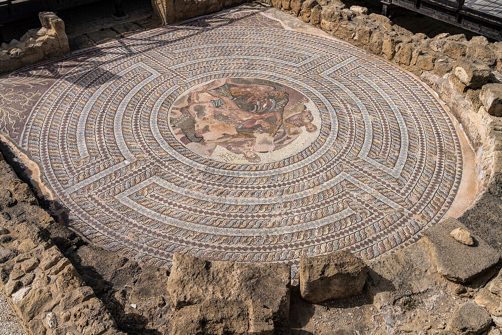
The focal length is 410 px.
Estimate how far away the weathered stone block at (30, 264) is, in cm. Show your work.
Endpoints: (21, 269), (38, 260)
Real size ≈ 22.9 cm
Size in the image = √((38 - 21)² + (269 - 260)²) = 19 px
Distance = focal length × real size / size in the image = 410 × 22.9 / 19 = 494.2 cm
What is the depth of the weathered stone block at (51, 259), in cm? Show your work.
Endpoints: (39, 266), (59, 251)
Real size ≈ 31.1 cm
Size in the image = √((59 - 39)² + (266 - 251)²) = 25 px
Distance = focal length × real size / size in the image = 410 × 31.1 / 25 = 510.0 cm
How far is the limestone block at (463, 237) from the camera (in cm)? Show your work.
Endpoints: (452, 230), (473, 244)
Real size ≈ 32.4 cm
Size in the image = √((473 - 452)² + (244 - 230)²) = 25 px
Distance = focal length × real size / size in the image = 410 × 32.4 / 25 = 531.4 cm
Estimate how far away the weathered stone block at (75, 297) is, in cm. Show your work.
Endpoints: (60, 305), (92, 289)
Real size ≈ 39.7 cm
Size in the image = √((92 - 60)² + (305 - 289)²) = 36 px
Distance = focal length × real size / size in the image = 410 × 39.7 / 36 = 452.1 cm
